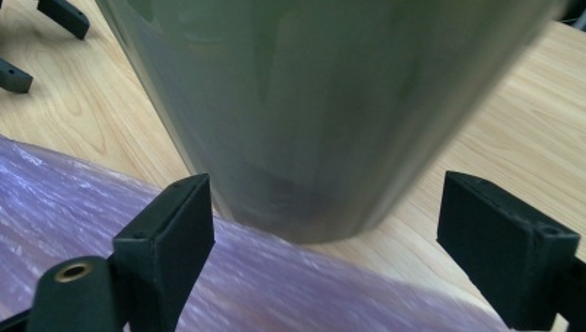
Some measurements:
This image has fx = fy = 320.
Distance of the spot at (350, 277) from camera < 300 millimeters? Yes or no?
Yes
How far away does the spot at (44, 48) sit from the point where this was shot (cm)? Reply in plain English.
Relative to the camera, the spot at (44, 48) sits at a depth of 29.0 centimeters.
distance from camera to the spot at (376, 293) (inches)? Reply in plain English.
The camera is separated from the spot at (376, 293) by 6.7 inches.
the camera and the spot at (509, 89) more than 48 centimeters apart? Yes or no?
No
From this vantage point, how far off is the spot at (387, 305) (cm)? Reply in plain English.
In camera coordinates, the spot at (387, 305) has a depth of 16.5 centimeters.
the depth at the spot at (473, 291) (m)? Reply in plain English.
The spot at (473, 291) is at a depth of 0.171 meters.
